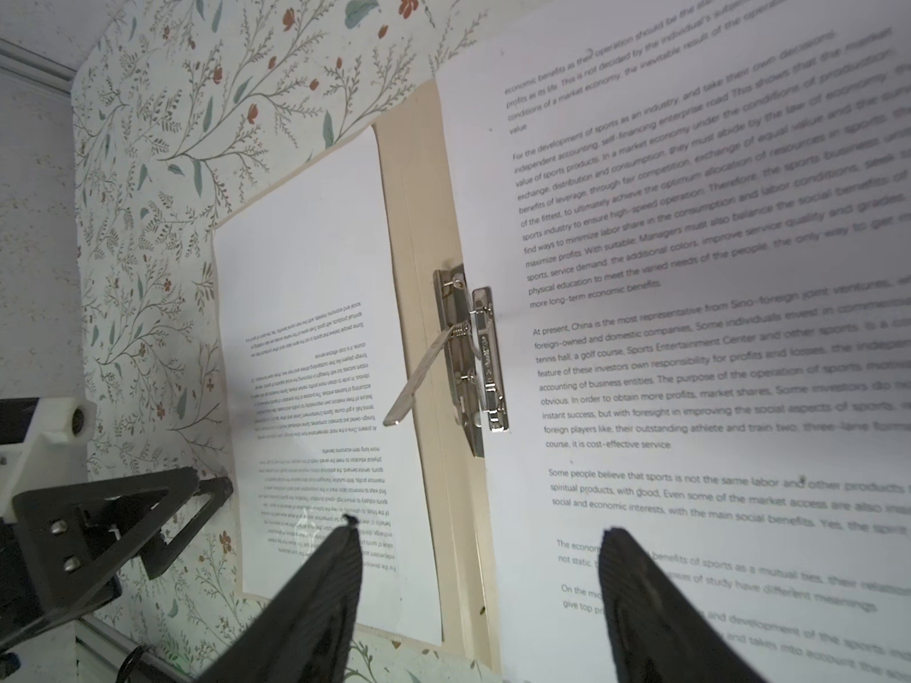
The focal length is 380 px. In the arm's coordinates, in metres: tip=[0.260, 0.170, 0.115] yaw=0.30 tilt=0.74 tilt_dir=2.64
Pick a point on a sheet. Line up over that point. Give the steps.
Sheet: pixel (741, 179)
Going straight down, the gripper lands at: (590, 454)
Gap right in the image: about 0.061 m
Gap up in the image: about 0.109 m
Image right, in the arm's axes = (cos(yaw), sin(yaw)) = (cos(0.30), sin(0.30)) = (0.955, 0.296)
Image up, in the arm's axes = (-sin(yaw), cos(yaw)) = (-0.296, 0.955)
Move = gap right * image right + gap up * image up = 0.061 * (0.955, 0.296) + 0.109 * (-0.296, 0.955) = (0.026, 0.122) m
Target = tip + move = (0.260, 0.170) + (0.026, 0.122) = (0.286, 0.292) m
Distance to move = sqrt(0.026^2 + 0.122^2) = 0.125 m
Lined up to begin with (within 0.02 m)? 0.125 >= 0.02, so no
